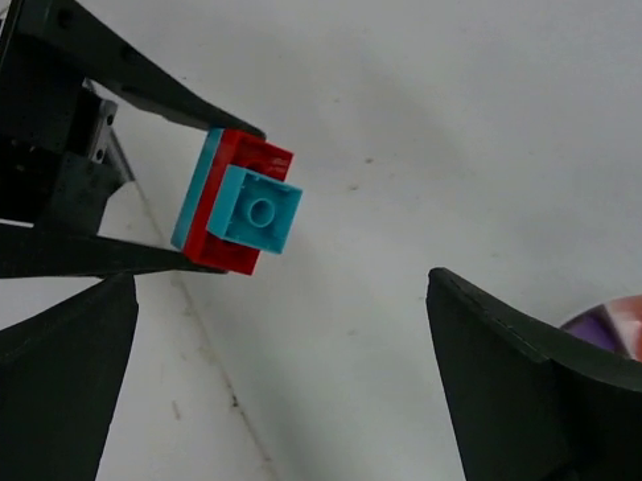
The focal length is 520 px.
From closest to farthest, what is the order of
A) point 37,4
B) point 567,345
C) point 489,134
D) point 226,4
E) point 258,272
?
point 567,345
point 37,4
point 489,134
point 258,272
point 226,4

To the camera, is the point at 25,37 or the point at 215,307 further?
the point at 215,307

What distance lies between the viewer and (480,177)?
0.406 meters

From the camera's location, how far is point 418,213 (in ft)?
1.374

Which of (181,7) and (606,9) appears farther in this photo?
(181,7)

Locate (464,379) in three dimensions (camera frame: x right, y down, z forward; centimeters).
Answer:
(3.2, 3.1, 11.9)

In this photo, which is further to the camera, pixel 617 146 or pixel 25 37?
pixel 617 146

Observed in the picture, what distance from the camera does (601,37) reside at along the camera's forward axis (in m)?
0.394

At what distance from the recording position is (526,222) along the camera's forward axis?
1.265 ft

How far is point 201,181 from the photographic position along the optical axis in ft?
0.829

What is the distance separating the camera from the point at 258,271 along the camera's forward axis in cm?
46.2

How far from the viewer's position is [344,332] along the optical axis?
1.378ft

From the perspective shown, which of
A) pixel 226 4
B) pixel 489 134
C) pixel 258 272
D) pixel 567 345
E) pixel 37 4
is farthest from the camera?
pixel 226 4

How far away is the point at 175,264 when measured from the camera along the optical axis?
0.826 ft

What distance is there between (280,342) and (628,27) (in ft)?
1.190

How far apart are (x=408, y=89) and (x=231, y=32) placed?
21.4 centimetres

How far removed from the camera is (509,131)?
40.5 centimetres

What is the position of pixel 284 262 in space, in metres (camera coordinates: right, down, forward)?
(-0.032, 0.019, 0.454)

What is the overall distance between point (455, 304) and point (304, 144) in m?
0.367

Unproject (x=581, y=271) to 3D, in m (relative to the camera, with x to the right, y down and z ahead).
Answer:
(0.179, 0.021, 0.365)

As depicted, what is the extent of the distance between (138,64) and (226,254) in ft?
0.317

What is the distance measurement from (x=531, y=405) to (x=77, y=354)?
0.288 ft

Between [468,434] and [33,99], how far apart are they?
0.673 ft
